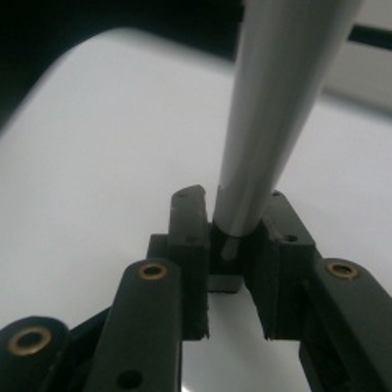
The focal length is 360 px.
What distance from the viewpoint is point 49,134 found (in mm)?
178

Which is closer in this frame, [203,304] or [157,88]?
[203,304]

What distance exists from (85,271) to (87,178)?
42 mm

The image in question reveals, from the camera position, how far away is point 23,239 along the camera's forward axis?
6.13 inches

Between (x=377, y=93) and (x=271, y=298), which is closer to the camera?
(x=271, y=298)

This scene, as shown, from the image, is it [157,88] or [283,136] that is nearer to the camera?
[283,136]

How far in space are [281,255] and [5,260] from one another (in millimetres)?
130

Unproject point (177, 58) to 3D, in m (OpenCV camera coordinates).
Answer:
(-0.009, -0.064, 0.165)

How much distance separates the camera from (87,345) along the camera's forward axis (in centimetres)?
6.3

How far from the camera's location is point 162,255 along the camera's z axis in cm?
8.1

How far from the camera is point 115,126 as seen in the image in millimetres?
164

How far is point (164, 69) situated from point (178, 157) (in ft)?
0.16

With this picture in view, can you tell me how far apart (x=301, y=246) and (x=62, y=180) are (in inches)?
4.82

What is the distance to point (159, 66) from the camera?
6.61 inches

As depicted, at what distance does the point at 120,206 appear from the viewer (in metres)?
0.14

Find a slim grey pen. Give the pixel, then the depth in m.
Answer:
[273,105], 0.051 m

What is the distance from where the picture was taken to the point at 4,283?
0.15 metres

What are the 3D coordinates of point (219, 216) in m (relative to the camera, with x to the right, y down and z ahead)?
(0.006, 0.005, 0.083)
